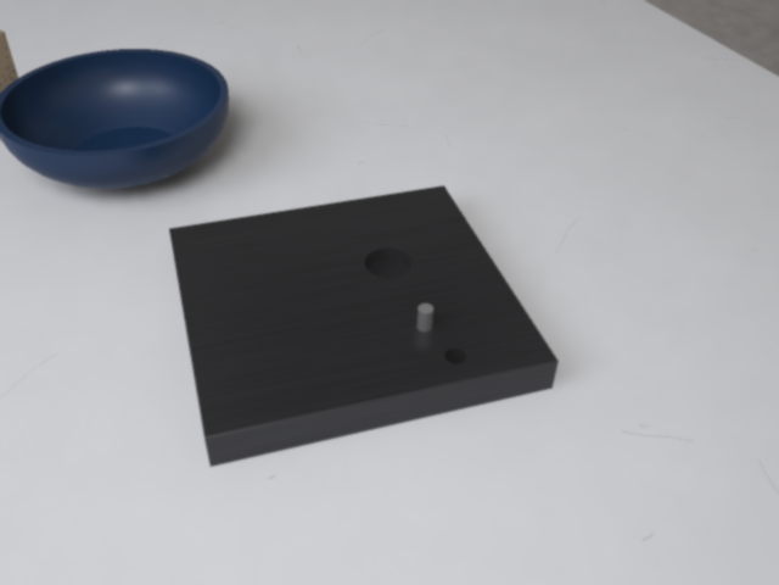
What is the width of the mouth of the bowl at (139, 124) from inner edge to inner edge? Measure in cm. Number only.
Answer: 11.5
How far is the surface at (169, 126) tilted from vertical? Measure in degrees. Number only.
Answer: 62
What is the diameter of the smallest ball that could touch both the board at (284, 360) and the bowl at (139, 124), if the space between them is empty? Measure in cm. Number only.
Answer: 3.9
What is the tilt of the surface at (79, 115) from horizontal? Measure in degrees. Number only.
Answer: 38
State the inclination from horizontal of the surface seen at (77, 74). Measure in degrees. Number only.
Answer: 78
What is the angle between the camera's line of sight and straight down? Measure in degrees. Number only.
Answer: 49
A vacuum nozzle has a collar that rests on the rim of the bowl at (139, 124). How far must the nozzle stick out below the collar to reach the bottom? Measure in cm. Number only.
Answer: 3.6
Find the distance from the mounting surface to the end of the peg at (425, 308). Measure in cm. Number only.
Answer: 1.0
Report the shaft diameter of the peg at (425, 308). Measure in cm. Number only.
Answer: 0.6
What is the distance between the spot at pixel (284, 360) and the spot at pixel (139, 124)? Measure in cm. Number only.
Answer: 23.3
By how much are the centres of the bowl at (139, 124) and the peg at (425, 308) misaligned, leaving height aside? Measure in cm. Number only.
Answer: 22.5
